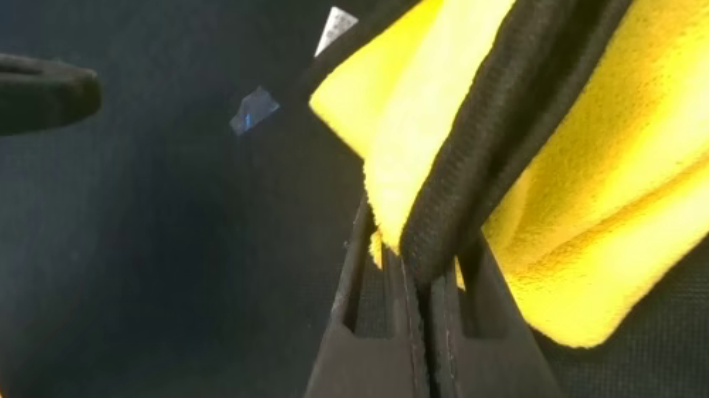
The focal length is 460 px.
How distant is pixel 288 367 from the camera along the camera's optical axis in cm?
20.4

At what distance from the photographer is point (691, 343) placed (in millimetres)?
150

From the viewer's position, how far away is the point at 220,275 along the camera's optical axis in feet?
0.737

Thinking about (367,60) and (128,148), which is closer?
(367,60)

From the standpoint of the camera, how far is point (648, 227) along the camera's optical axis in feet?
0.449

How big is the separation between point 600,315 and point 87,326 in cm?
25.1

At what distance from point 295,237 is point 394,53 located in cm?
9.1

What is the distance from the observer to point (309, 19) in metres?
0.227

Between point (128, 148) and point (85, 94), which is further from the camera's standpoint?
point (128, 148)

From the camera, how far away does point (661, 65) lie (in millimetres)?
129

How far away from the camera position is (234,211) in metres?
0.227

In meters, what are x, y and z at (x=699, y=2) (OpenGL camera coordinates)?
(0.096, 0.055, -0.125)

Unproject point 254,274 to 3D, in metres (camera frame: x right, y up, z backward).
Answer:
(-0.047, -0.035, -0.217)

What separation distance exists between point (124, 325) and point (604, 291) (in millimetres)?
227

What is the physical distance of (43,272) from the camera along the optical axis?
0.270 metres

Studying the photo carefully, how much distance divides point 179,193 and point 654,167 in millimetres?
209

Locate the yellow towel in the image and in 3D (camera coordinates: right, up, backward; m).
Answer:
(660, 139), at (0.088, 0.017, -0.129)

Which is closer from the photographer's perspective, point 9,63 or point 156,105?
point 9,63
